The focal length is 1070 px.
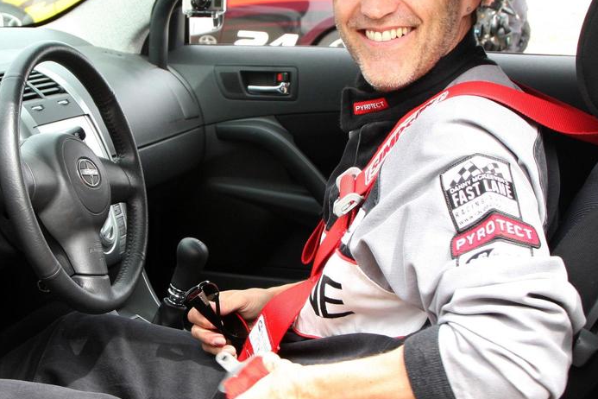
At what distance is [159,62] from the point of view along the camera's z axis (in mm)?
3308

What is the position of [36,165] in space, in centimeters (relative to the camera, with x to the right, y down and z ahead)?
(-50, -6, 201)

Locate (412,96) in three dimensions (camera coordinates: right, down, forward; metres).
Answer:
(0.19, -0.17, 1.82)

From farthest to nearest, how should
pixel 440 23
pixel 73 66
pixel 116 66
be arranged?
pixel 116 66 > pixel 73 66 > pixel 440 23

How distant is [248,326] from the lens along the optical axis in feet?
7.20

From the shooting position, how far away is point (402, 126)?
5.59 feet

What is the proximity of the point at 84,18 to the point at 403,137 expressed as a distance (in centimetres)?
194

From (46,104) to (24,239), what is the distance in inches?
28.0

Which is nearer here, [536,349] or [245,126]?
[536,349]

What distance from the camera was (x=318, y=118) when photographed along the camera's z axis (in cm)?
333

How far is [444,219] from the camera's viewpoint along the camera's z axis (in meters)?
1.42

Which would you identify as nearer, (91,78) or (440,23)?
(440,23)

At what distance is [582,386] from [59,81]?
166 cm

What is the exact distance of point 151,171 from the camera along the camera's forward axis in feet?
9.98

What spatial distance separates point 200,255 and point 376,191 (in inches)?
31.5

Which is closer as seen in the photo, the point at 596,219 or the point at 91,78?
the point at 596,219

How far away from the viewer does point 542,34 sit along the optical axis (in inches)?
293

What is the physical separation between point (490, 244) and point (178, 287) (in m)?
1.14

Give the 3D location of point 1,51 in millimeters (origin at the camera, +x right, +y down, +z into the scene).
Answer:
(-789, -392, 2804)

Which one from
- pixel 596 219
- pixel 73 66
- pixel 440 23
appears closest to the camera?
pixel 596 219

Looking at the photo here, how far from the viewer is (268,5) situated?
7.19 m

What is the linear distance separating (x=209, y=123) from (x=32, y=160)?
4.54ft

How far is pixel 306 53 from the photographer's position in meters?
3.40
